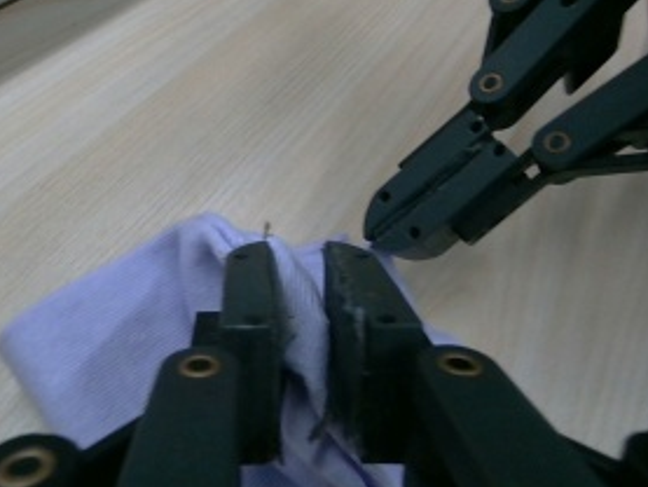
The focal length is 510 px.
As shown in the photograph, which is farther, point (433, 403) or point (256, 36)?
point (256, 36)

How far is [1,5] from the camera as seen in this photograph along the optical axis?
0.176m

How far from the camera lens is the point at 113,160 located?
0.520ft

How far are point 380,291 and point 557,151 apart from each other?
6.2 centimetres

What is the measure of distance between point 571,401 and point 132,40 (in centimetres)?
19.7

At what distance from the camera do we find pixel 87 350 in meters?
0.091

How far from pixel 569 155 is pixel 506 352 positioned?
0.228 ft

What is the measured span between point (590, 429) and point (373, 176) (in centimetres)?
10.3

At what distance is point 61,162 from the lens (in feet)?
0.500

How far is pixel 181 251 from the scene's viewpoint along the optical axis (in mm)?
101

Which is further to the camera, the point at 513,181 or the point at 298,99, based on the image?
the point at 298,99

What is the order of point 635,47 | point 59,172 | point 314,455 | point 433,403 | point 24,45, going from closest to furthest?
point 433,403
point 314,455
point 59,172
point 24,45
point 635,47

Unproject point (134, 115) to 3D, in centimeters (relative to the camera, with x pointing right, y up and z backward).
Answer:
(-6.6, 4.5, -17.1)

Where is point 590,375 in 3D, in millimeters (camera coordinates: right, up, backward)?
(82, -41, -169)

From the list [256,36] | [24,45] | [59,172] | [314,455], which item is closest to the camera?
[314,455]

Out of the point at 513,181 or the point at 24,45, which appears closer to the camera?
the point at 513,181

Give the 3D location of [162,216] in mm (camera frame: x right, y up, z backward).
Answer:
(-50, 8, -153)

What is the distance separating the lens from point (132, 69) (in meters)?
0.182

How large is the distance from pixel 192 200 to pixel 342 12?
131 mm

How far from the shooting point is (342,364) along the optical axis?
0.276ft

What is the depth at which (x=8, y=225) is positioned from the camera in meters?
0.136

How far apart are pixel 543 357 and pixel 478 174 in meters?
0.073

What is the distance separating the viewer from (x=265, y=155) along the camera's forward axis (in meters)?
0.179
